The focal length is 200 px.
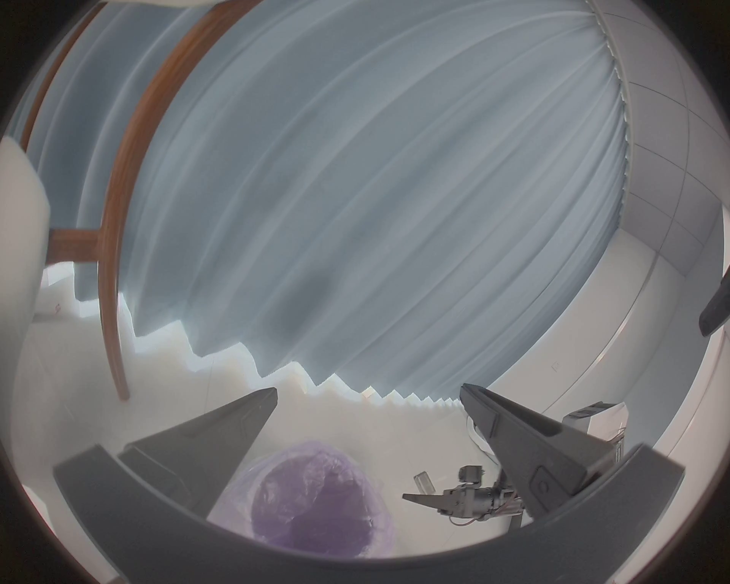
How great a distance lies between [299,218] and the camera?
1.242 feet

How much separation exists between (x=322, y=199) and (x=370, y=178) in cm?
11.1

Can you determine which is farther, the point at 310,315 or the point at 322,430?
the point at 322,430

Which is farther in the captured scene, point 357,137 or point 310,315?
point 310,315

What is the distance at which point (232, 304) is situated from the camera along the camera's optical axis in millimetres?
406

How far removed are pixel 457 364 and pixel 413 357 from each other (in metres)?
0.373

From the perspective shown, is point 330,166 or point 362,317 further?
point 362,317

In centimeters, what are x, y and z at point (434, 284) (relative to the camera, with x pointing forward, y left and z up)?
(55.9, -20.3, 2.4)

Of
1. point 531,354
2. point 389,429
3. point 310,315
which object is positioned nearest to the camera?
point 310,315

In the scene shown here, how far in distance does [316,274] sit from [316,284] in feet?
0.081

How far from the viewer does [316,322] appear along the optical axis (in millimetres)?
504

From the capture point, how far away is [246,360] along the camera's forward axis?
582mm

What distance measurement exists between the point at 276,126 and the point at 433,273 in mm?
518

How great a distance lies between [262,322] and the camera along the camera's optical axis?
1.755ft

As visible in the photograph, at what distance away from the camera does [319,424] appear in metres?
0.603

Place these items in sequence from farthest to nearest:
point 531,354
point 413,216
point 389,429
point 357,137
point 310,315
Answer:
point 531,354 > point 389,429 > point 310,315 > point 413,216 > point 357,137

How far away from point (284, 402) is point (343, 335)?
0.989ft

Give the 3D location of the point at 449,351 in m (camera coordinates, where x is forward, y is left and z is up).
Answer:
(0.897, -0.412, -0.283)

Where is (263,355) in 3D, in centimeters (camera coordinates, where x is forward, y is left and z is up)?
(56.0, 31.7, -19.5)

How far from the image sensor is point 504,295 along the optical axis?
768 mm

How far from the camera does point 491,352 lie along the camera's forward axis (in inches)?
42.78

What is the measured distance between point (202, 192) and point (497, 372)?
6.988 feet

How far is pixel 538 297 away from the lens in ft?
3.010
